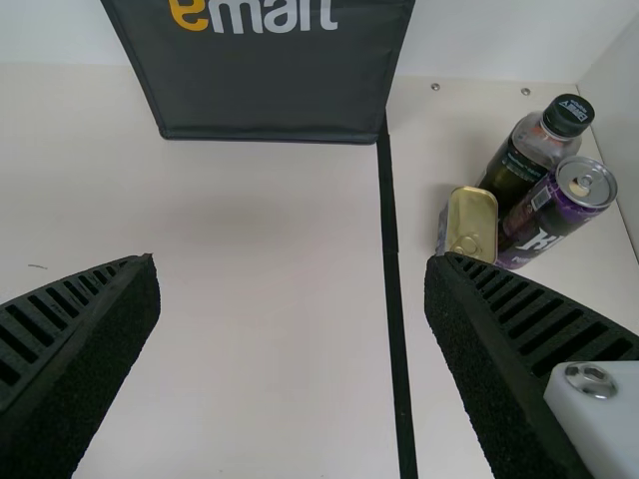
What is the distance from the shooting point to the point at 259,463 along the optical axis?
0.372 m

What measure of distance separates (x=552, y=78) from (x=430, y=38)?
0.709 ft

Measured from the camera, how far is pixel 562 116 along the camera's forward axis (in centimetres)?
35.9

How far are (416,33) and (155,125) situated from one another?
37.9 centimetres

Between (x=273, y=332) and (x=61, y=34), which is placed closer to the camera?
(x=273, y=332)

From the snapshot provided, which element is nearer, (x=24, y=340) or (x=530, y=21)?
(x=24, y=340)

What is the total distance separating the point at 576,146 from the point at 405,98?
0.851 ft

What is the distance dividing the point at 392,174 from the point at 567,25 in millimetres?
310

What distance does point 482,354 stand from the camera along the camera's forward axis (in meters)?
0.078

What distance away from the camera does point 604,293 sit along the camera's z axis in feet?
1.519

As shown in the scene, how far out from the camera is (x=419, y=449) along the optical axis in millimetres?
383

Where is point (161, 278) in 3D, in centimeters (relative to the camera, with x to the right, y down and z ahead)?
(-18.1, 4.5, 44.4)

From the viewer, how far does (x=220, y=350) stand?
41.4 centimetres

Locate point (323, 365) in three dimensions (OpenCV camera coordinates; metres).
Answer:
(0.004, 0.134, 0.413)

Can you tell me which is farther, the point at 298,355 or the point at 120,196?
the point at 120,196

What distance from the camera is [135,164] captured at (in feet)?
1.664

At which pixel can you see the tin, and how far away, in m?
[472, 221], 0.443 m

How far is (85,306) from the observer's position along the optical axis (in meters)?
0.087
